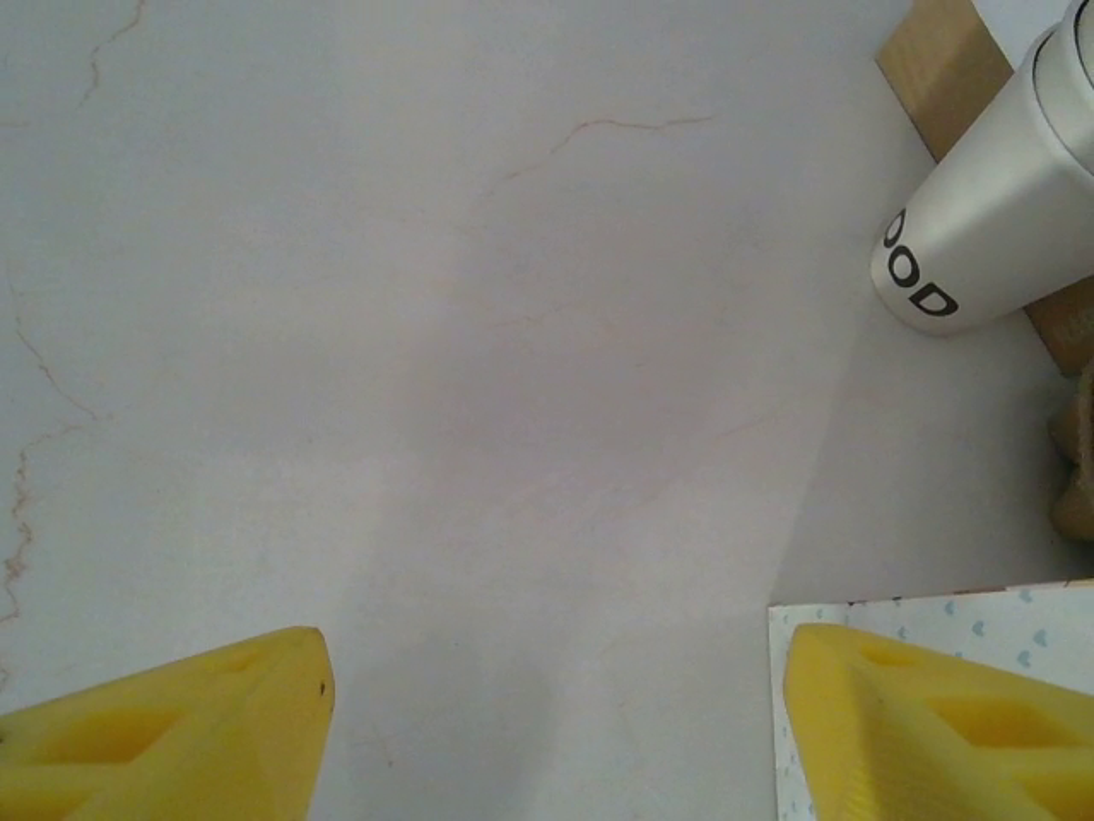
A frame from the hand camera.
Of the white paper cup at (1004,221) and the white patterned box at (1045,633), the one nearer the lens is the white patterned box.
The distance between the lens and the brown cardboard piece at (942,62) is 33.6 centimeters.
